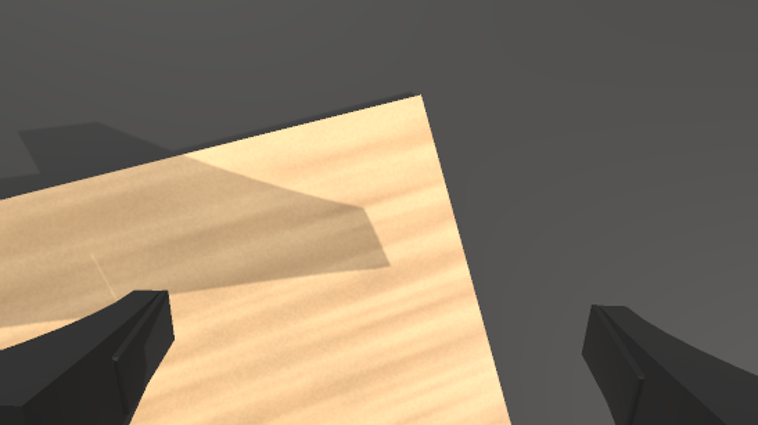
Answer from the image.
Operator: What horizontal-and-vertical displacement aligns the gripper with the spot at x=308, y=190? Give it in inches.
Robot: left by 0.7; up by 0.8
Operator: Left or right of the claw is the spot at x=22, y=256?
Robot: left
Operator: Up or down, in the image from the gripper's camera, to point the fingers at the spot at x=22, y=256?
Robot: up
